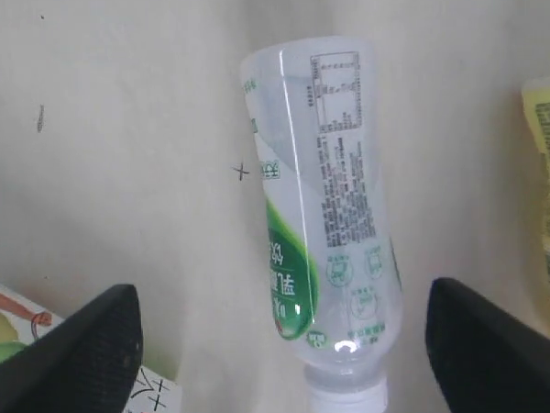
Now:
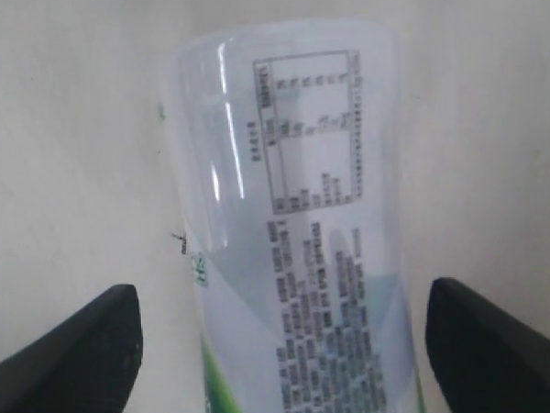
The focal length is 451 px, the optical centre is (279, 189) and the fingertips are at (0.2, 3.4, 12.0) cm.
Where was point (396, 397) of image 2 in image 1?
[380, 232]
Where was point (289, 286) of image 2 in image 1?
[327, 170]
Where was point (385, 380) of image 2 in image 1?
[374, 221]
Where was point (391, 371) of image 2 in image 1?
[378, 219]
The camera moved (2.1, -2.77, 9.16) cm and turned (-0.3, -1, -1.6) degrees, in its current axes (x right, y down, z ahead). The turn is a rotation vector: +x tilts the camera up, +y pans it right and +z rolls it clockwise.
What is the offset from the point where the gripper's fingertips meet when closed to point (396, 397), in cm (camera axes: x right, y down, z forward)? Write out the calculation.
In image 1: (380, 232)
Lens distortion: small
Corrected for the turn = (380, 232) rotated by (0.3, 1, 1.6) degrees = (387, 233)
Disparity in y = 233 - 397 = -164 px
Pixels from centre = 233 - 189 = 44 px
Depth = (focal length * move down - pixels from centre * move ahead) / disparity = (451 * (-2.77) - 44 * 9.16) / (-164) = (-1249.27 - 403.04) / (-164) = -1652.31 / (-164) = 10.1 cm
Right of the camera = (x - centre x) * depth / focal length = (396 - 279) * 10.1 / 451 = 2.6 cm
Down from the camera = (y - centre y) * depth / focal length = (397 - 189) * 10.1 / 451 = 4.7 cm
Offset = (right, down, depth) - fingertips = (2.6, 4.7, 10.1) - (0.2, 3.4, 12.0) = (2.4, 1.3, -1.9) cm
Between the fingers? maybe
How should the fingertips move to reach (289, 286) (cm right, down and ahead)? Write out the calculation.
In image 1: (327, 170)
Lens distortion: small
Corrected for the turn = (327, 170) rotated by (0.3, 1, 1.6) degrees = (336, 169)
Disparity in y = 169 - 286 = -117 px
Pixels from centre = 169 - 189 = -20 px
Depth = (focal length * move down - pixels from centre * move ahead) / disparity = (451 * (-2.77) - (-20) * 9.16) / (-117) = (-1249.27 - (-183.2)) / (-117) = -1066.07 / (-117) = 9.1 cm
Right of the camera = (x - centre x) * depth / focal length = (289 - 279) * 9.1 / 451 = 0.2 cm
Down from the camera = (y - centre y) * depth / focal length = (286 - 189) * 9.1 / 451 = 2.0 cm
Offset = (right, down, depth) - fingertips = (0.2, 2.0, 9.1) - (0.2, 3.4, 12.0) = (0.0, -1.4, -2.9) cm
Between the fingers? no
